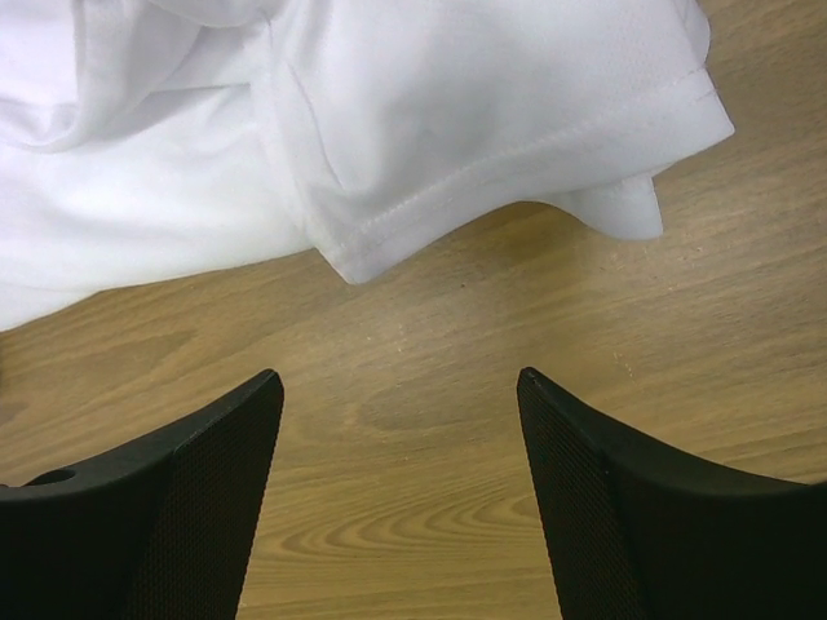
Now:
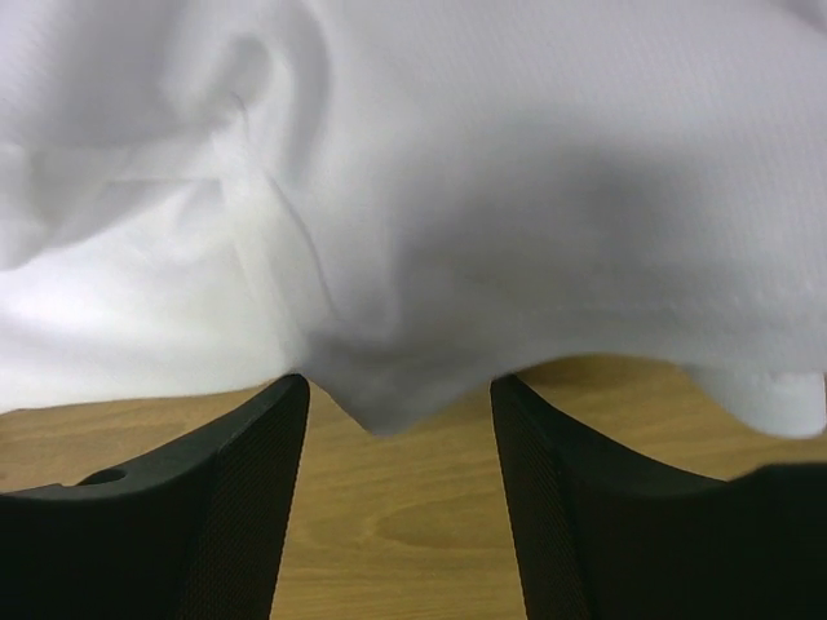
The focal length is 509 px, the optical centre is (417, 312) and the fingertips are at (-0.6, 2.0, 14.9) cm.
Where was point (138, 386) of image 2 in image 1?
[166, 265]
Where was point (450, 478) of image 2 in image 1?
[418, 356]
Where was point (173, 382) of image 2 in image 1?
[195, 259]
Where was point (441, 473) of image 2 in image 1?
[411, 351]
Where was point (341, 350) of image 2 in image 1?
[333, 204]
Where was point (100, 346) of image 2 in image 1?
[138, 229]
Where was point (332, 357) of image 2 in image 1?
[326, 211]
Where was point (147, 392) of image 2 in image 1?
[173, 271]
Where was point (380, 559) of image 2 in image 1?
[359, 449]
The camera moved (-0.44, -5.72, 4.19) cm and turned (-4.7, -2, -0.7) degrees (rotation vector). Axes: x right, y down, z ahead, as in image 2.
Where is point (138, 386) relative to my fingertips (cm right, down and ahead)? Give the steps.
In image 1: (166, 265)
Lens distortion: small
Without the rotation = (166, 265) rotated by (4.7, 2, 0.7) degrees = (186, 221)
Shift in y = 221 - 386 = -165 px
Pixels from centre = 221 - 312 = -91 px
Depth = (focal length * move down - pixels from centre * move ahead) / shift = (509 * (-5.72) - (-91) * 4.19) / (-165) = (-2911.48 - (-381.29)) / (-165) = -2530.19 / (-165) = 15.3 cm
Right of the camera = (x - centre x) * depth / focal length = (138 - 417) * 15.3 / 509 = -8.4 cm
Down from the camera = (y - centre y) * depth / focal length = (386 - 312) * 15.3 / 509 = 2.2 cm
From the fingertips = (right, down, depth) - fingertips = (-8.4, 2.2, 15.3) - (-0.6, 2.0, 14.9) = (-7.8, 0.2, 0.4) cm
Would the fingertips close on that exact spot? no
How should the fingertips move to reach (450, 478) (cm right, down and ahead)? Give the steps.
In image 1: (418, 356)
Lens distortion: small
Without the rotation = (418, 356) rotated by (4.7, 2, 0.7) degrees = (435, 314)
Shift in y = 314 - 478 = -164 px
Pixels from centre = 314 - 312 = 2 px
Depth = (focal length * move down - pixels from centre * move ahead) / shift = (509 * (-5.72) - 2 * 4.19) / (-164) = (-2911.48 - 8.38) / (-164) = -2919.86 / (-164) = 17.8 cm
Right of the camera = (x - centre x) * depth / focal length = (450 - 417) * 17.8 / 509 = 1.2 cm
Down from the camera = (y - centre y) * depth / focal length = (478 - 312) * 17.8 / 509 = 5.8 cm
From the fingertips = (right, down, depth) - fingertips = (1.2, 5.8, 17.8) - (-0.6, 2.0, 14.9) = (1.8, 3.8, 2.9) cm
Would the fingertips close on that exact spot? no
